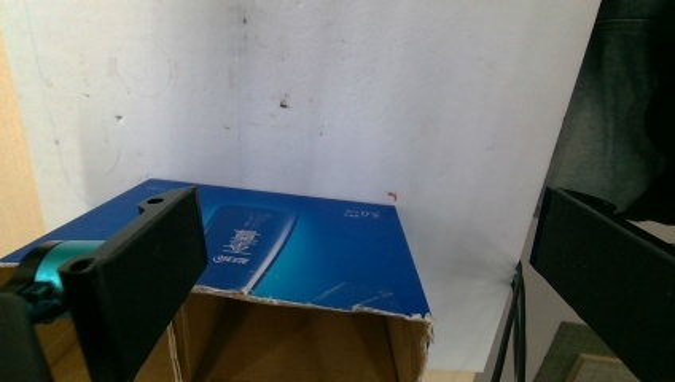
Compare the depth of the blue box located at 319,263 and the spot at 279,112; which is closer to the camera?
The blue box located at 319,263
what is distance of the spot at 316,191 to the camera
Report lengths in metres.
0.342 m
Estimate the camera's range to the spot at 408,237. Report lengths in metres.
0.359 m
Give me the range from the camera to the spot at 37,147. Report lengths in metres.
0.328 m
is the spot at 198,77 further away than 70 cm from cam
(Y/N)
N
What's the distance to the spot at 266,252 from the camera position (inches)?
9.3 in
